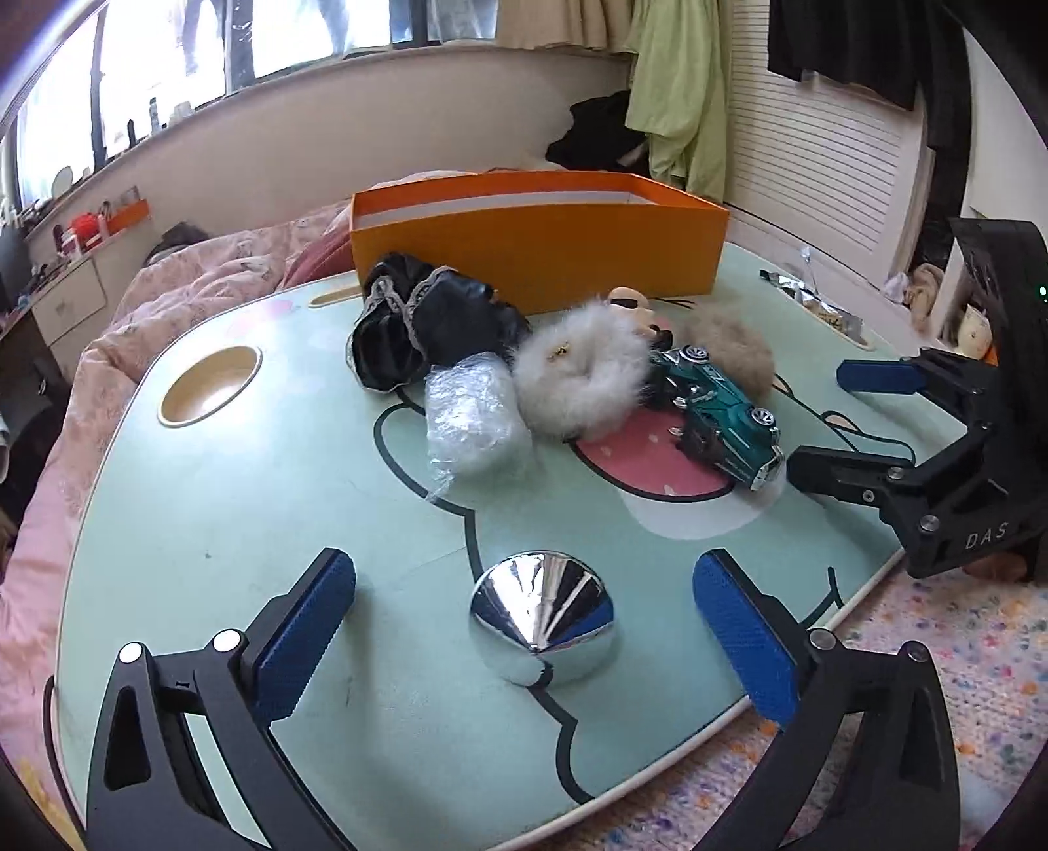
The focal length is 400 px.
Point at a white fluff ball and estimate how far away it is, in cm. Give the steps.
Location: (580, 374)
Endpoints: (555, 321), (611, 431)
Span in the image = √((611 − 555)² + (431 − 321)²) = 123 px
Actual span ≈ 4.5 cm
Depth = focal length × actual span / span in the image = 400 × 4.5 / 123 = 14.6 cm
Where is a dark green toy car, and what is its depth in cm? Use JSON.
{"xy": [733, 435], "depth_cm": 12.1}
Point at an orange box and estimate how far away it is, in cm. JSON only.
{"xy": [555, 240], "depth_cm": 19.3}
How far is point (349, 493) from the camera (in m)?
0.134
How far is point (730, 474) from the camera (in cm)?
12.6
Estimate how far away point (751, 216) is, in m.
0.864
